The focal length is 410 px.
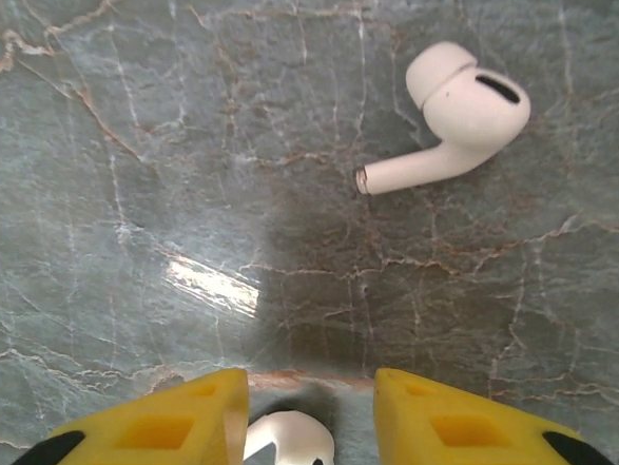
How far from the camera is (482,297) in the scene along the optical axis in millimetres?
89

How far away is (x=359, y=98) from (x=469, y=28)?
24 mm

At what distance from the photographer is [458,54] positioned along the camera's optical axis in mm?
72

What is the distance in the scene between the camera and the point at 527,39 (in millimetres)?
76

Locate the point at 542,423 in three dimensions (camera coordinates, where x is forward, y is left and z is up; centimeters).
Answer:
(6.6, -3.7, -3.1)

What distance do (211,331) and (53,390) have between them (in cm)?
6.3

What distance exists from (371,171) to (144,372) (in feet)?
0.284

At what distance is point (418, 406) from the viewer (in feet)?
0.234

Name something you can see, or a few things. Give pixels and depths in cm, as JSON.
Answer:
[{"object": "white stemmed earbud", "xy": [290, 453], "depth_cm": 9.7}]

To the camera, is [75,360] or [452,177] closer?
[452,177]

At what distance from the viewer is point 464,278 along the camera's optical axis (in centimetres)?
8.9

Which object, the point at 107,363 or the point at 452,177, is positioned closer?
the point at 452,177

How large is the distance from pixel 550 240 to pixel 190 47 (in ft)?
0.286

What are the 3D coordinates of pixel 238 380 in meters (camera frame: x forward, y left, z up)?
(0.083, 0.014, -0.030)

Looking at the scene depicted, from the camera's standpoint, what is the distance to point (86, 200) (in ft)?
0.354

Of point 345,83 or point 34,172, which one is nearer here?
point 345,83

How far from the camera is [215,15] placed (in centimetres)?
8.8

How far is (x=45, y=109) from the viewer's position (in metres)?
0.104
